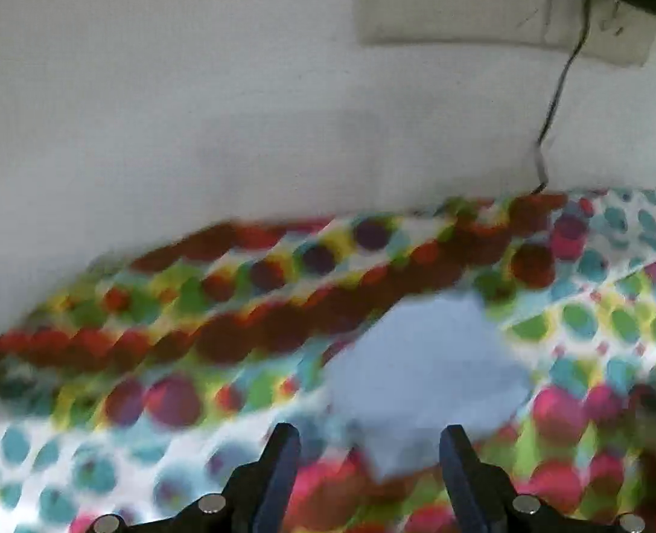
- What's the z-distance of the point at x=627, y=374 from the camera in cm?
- ~14 cm
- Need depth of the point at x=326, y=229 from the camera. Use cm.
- ~20 cm
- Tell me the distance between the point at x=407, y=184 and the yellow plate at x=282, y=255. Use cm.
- yellow plate not visible
